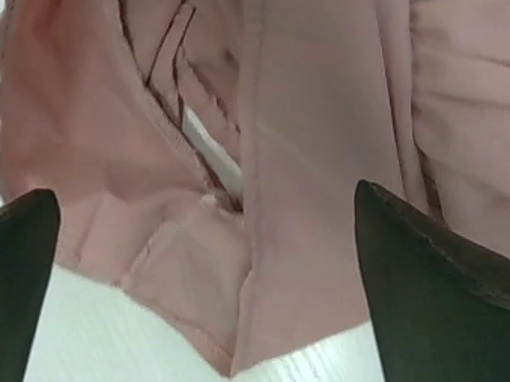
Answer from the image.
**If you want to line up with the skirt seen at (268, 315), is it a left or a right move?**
Right.

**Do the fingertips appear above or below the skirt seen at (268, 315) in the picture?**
Above.

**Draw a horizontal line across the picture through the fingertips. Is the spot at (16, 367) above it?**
No.

